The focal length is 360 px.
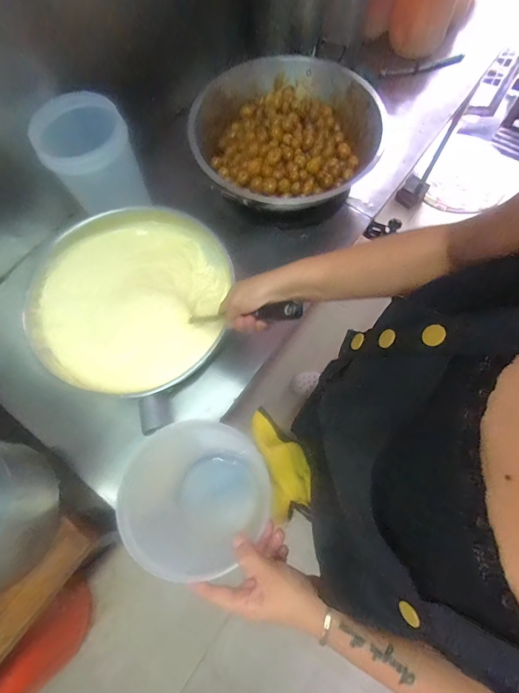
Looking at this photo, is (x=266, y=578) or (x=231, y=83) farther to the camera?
(x=231, y=83)

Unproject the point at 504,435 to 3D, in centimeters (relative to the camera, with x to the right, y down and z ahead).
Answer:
(13.9, 5.0, 20.1)

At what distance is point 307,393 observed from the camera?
1343 millimetres

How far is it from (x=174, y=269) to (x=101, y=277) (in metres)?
0.134

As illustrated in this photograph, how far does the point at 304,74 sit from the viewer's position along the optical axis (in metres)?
0.819

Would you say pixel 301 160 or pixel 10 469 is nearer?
pixel 10 469

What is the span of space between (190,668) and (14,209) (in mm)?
1482

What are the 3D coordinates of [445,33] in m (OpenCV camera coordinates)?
(0.500, -0.842, 0.957)

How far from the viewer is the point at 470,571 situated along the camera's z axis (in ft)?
0.666

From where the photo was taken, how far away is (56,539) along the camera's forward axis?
1.809ft

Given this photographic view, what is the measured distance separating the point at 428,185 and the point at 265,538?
1864mm

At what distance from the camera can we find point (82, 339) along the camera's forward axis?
0.626 m

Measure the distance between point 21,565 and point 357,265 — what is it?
0.622 m

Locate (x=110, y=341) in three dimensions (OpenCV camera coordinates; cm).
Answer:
(-26.5, -0.9, 63.4)

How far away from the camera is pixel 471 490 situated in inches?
8.37

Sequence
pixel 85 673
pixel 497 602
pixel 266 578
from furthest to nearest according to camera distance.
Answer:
pixel 85 673, pixel 266 578, pixel 497 602

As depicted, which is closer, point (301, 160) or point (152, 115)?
point (301, 160)

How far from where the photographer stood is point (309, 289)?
0.441 m

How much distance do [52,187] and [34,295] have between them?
30.5cm

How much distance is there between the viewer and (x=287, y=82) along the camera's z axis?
832 mm

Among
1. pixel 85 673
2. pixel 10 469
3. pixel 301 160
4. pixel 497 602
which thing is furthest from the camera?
pixel 85 673

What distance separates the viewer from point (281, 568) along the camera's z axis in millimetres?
348

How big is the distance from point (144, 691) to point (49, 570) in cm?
100.9
